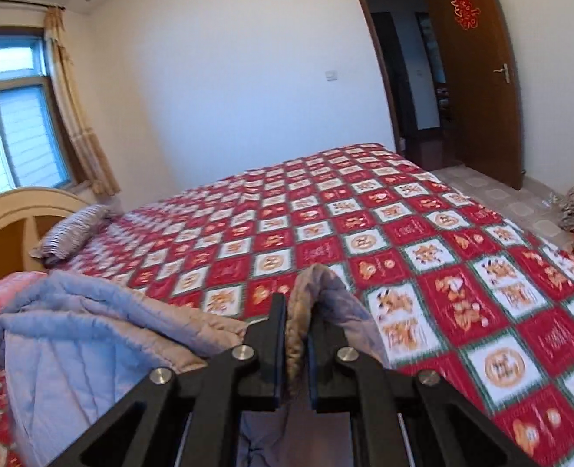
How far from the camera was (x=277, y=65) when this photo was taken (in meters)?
1.872

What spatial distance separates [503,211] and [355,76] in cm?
159.0

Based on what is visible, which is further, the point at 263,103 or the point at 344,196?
the point at 263,103

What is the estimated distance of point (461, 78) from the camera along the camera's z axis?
175.8 cm

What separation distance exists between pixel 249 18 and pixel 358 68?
1029mm

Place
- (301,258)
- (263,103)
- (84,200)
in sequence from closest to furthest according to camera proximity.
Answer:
(301,258) < (84,200) < (263,103)

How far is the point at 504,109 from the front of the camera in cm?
139.8

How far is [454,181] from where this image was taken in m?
2.085

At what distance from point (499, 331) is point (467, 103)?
2.515 m

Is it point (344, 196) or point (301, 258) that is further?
point (344, 196)

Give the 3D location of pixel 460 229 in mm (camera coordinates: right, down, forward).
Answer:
(346, -9, 454)

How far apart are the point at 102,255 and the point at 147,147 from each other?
4.863 feet

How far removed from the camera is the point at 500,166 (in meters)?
1.708

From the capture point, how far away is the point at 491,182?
1853mm

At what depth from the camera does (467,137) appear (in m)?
2.067

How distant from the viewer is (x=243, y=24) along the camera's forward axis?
5.525 feet

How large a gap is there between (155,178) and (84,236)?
1112mm

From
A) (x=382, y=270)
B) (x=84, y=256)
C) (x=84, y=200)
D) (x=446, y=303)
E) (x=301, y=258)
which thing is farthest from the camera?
(x=84, y=200)

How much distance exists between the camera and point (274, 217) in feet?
2.524

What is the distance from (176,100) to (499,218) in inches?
90.84

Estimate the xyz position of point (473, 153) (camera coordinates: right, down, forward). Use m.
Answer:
(1.820, -0.783, 2.056)

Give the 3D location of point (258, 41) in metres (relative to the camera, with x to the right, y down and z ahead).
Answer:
(-0.240, -1.571, 1.765)

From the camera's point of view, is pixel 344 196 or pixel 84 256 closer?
pixel 344 196
